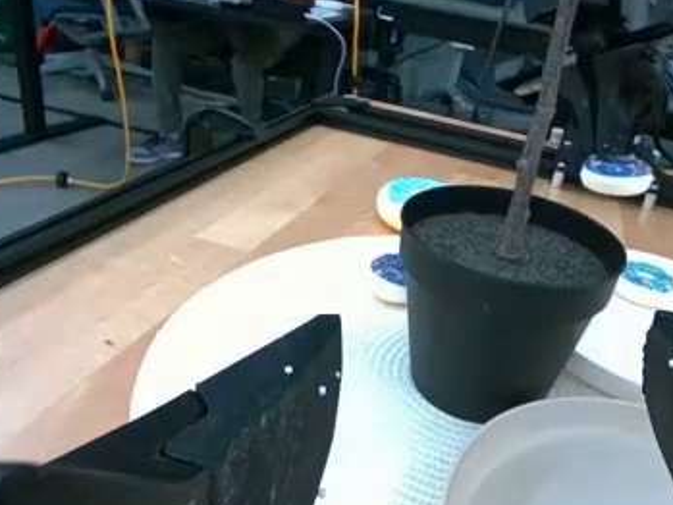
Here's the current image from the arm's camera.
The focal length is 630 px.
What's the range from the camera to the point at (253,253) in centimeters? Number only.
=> 49.0
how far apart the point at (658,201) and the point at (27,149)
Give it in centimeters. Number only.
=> 270.4
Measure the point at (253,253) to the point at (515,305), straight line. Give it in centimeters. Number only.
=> 25.4
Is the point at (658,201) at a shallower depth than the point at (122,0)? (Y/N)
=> Y
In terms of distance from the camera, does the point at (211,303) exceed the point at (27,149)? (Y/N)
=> N
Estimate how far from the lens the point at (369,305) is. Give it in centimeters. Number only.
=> 43.1
